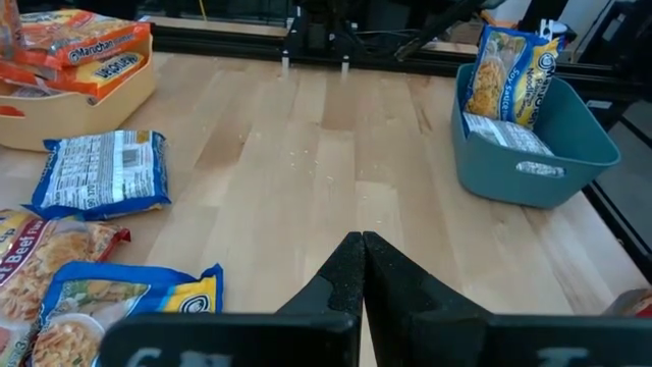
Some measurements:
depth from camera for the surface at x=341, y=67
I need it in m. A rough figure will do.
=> 0.59
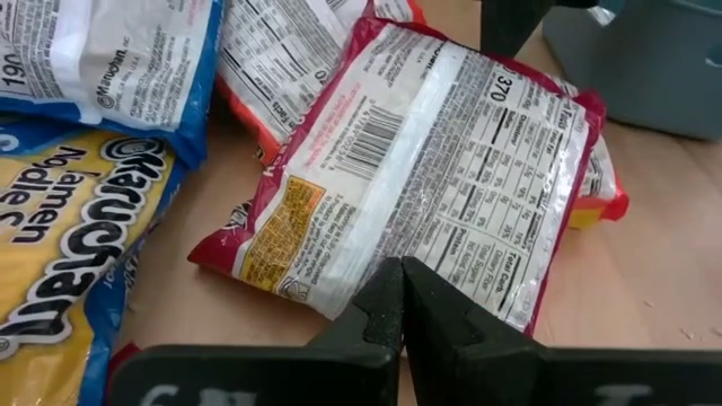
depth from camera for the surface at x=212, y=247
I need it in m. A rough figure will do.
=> 0.12
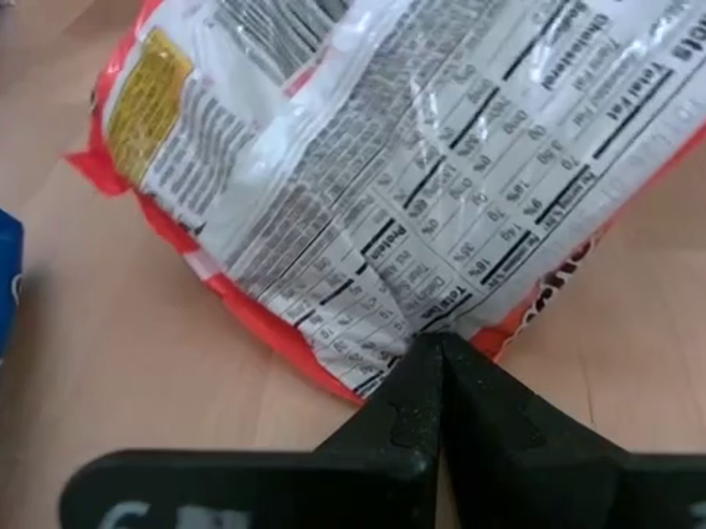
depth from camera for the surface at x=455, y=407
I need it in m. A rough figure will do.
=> 0.08
